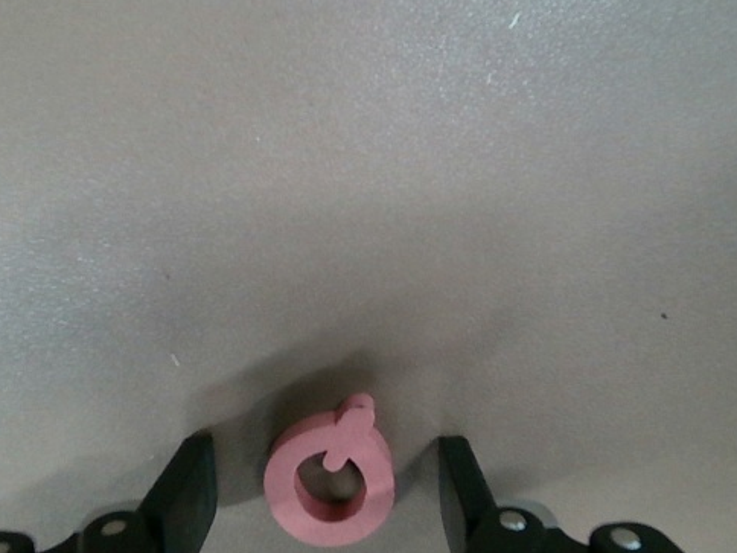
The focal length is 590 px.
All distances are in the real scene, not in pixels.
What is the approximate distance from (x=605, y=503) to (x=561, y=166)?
0.09 metres

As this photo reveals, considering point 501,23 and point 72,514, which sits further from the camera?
point 72,514

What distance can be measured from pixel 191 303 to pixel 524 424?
9.0 cm

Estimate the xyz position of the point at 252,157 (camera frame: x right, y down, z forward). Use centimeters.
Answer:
(-2.8, -2.9, 14.2)

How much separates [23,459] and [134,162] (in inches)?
3.37

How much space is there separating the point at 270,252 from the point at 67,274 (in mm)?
52

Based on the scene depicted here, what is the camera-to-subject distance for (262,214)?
0.472 feet

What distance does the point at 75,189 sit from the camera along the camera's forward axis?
0.14m

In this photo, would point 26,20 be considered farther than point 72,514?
No

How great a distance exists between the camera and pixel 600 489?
156 mm

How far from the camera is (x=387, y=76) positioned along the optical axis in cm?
13.7

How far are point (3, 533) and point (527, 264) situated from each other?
123 mm

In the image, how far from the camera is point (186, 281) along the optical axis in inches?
5.81

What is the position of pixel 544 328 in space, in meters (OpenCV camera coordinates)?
(0.044, 0.013, 0.148)

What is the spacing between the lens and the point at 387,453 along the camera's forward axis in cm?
15.2

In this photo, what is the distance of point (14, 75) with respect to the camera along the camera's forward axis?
0.14 metres

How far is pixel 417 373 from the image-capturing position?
0.15 m

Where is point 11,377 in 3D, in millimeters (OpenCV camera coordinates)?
(-93, 26, 153)

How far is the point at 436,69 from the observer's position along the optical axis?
0.14 meters

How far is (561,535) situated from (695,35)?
0.12 meters
